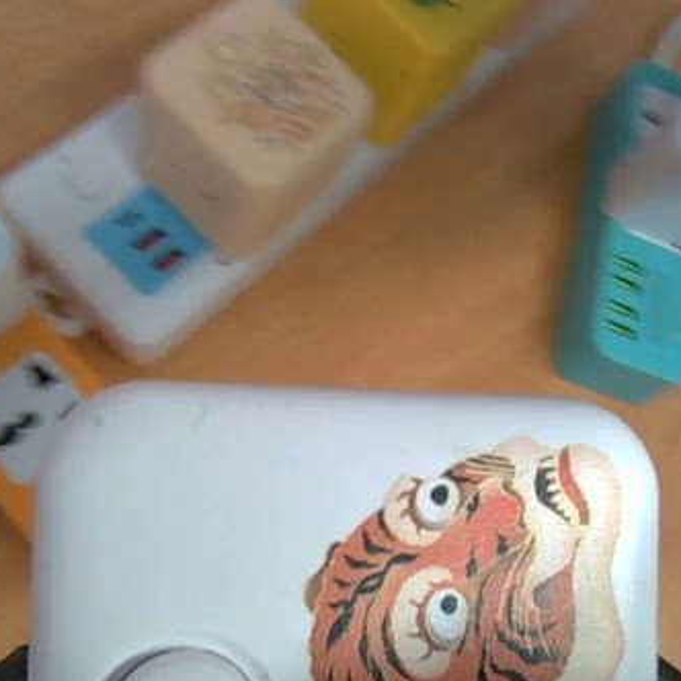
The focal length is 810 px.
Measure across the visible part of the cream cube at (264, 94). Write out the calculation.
True span ≈ 7.3 cm
Edge pixels: (163, 193), (320, 40)
Span in pixels = sqrt((320 - 163)^2 + (193 - 40)^2) = 219 px
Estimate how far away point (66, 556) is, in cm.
6.5
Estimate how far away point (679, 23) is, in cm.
42.9
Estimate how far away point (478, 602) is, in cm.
6.8
